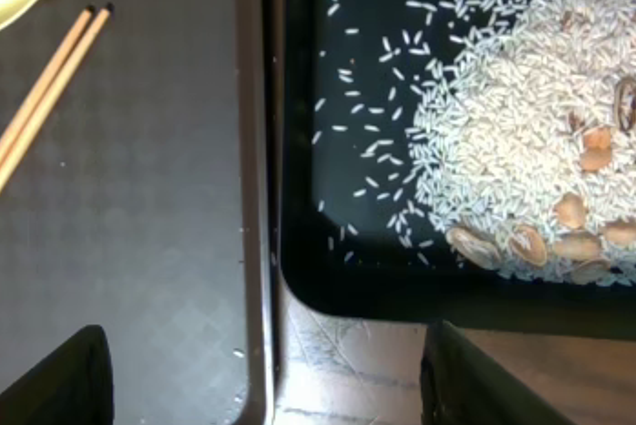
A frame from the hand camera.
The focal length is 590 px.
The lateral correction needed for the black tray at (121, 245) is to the left.
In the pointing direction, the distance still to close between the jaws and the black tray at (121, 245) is 185 mm.
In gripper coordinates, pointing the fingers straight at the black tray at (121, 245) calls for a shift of 70 mm left and 95 mm down.
